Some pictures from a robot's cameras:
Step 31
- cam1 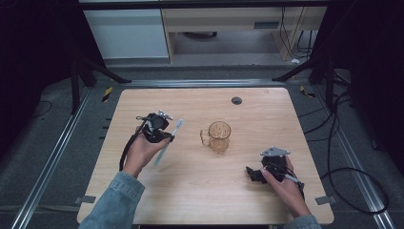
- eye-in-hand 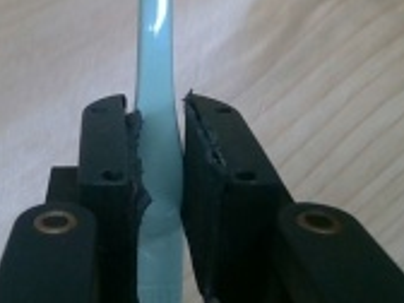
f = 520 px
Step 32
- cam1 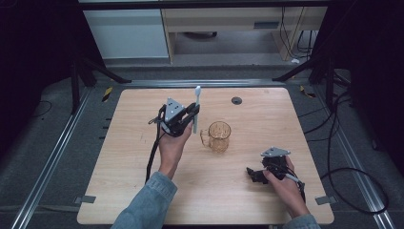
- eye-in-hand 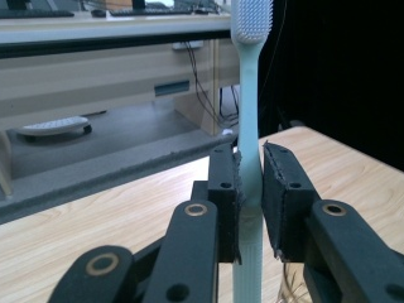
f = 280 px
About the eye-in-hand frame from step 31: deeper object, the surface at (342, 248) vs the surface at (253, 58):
The surface at (253, 58)
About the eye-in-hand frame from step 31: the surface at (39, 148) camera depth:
19.2 centimeters
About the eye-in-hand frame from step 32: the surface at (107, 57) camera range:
131.3 centimeters
